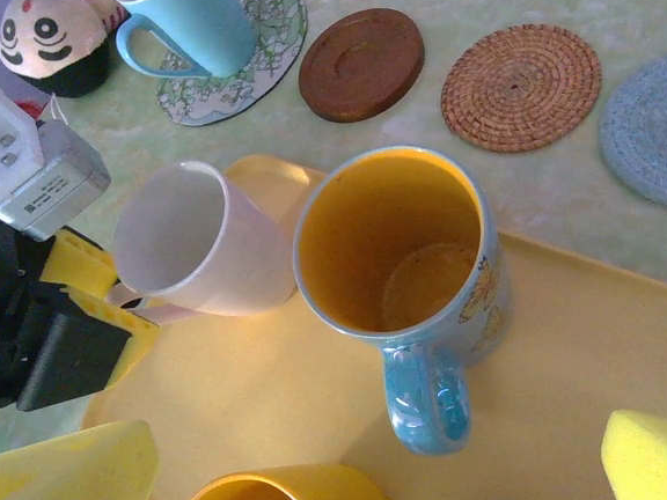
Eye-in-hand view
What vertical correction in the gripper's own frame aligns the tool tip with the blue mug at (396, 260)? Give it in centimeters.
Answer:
Down by 4.9 centimeters.
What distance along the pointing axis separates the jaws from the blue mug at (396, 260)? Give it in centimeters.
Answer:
19.3 centimeters.
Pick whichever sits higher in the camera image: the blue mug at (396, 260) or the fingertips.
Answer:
The blue mug at (396, 260).
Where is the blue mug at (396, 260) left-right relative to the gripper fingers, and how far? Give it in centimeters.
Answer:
Right by 1.5 centimeters.
